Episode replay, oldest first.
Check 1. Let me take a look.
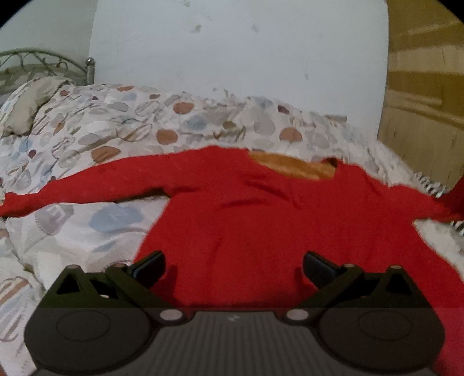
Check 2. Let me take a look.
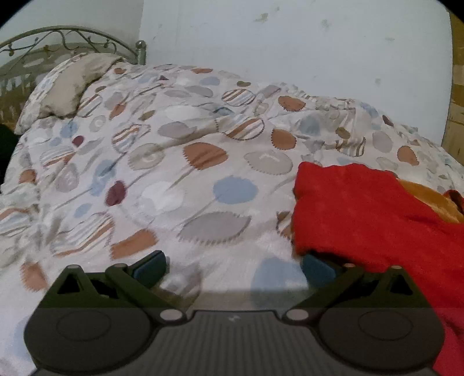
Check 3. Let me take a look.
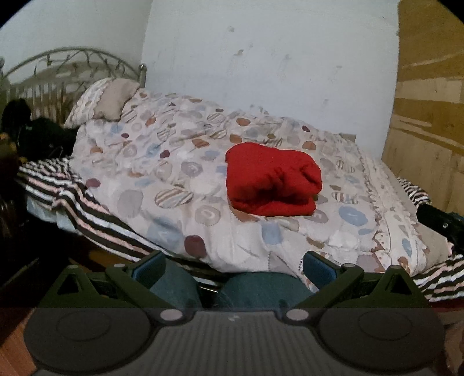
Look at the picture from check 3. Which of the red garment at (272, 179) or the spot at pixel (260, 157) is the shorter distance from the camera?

the red garment at (272, 179)

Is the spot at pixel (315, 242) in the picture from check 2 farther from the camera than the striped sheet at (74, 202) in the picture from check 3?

nope

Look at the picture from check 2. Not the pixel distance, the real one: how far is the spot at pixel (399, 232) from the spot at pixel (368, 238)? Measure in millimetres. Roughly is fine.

56mm

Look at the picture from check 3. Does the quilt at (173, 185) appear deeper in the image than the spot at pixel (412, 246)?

yep

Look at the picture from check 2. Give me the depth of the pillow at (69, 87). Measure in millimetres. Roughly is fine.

416mm

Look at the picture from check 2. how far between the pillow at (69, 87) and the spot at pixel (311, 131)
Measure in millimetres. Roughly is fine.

658mm

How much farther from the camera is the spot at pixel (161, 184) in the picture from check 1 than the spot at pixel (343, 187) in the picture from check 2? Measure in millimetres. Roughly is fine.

48mm

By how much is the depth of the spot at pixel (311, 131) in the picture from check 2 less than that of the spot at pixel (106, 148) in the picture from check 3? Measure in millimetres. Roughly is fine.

292mm

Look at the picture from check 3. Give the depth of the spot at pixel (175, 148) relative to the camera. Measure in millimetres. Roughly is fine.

665mm

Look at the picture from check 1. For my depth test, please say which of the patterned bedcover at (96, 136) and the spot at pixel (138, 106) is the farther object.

the spot at pixel (138, 106)

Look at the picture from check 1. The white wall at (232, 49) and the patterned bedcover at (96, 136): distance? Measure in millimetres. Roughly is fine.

1209mm

